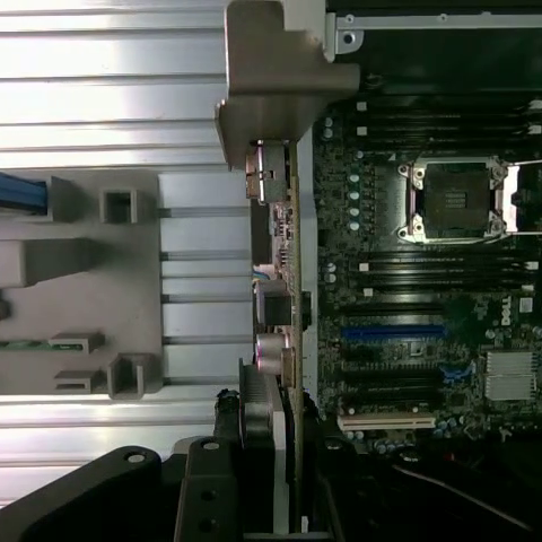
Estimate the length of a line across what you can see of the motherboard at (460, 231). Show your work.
Actual span ~ 30.5 cm
Endpoints: (460, 97), (460, 437)
Apparent span = 437 - 97 = 340 px
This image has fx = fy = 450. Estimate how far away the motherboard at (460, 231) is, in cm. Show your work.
Distance = focal length * actual span / apparent span = 450 * 30.5 / 340 = 40.4 cm
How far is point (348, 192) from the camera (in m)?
0.386
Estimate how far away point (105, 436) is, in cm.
42.6
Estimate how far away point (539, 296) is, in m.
0.397
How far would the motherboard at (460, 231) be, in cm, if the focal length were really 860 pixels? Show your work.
Distance = focal length * actual span / apparent span = 860 * 30.5 / 340 = 77.1 cm
